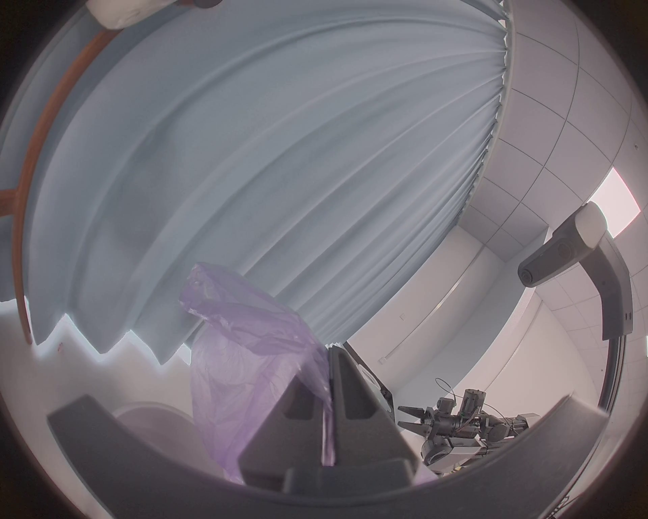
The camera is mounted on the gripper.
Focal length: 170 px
range to the spot at (434,271): 226.5 centimetres
range to the spot at (167,215): 20.9 centimetres
the spot at (458,219) depth (from camera): 230.9 centimetres
the spot at (421,360) distance to camera: 195.6 centimetres
sensor-to-spot at (282,287) distance: 54.2 centimetres
distance from camera to the spot at (466,163): 101.4 centimetres
real distance the spot at (466,163) to the spot at (427,189): 67.5 centimetres
distance between the spot at (167,215) and the spot at (421,360): 272.2 centimetres
